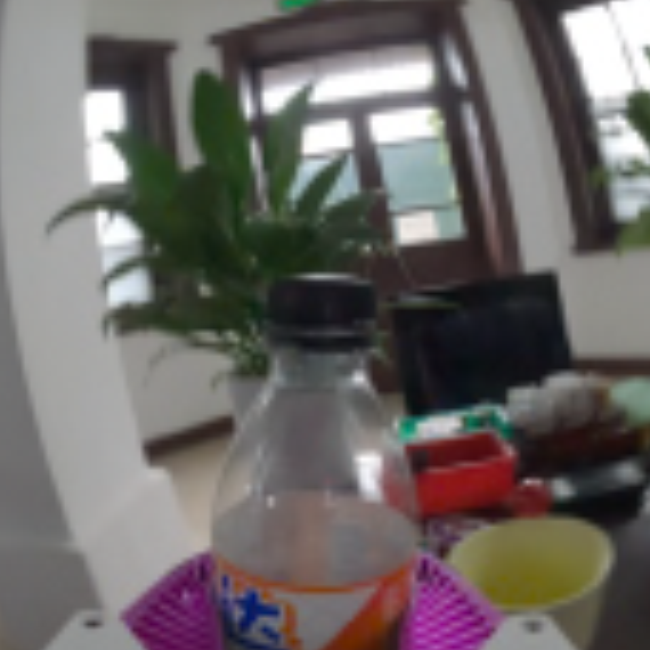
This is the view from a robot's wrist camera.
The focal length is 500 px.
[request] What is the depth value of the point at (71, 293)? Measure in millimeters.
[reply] The point at (71, 293) sits about 1201 mm away.
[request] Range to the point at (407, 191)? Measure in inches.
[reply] It's roughly 143.1 in from the lens.
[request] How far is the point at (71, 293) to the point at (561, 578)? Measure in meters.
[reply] 1.279 m or so.
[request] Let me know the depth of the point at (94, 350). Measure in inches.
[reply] Around 50.1 in.
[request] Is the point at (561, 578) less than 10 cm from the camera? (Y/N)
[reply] N
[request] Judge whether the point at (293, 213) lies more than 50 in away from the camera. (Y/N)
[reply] N
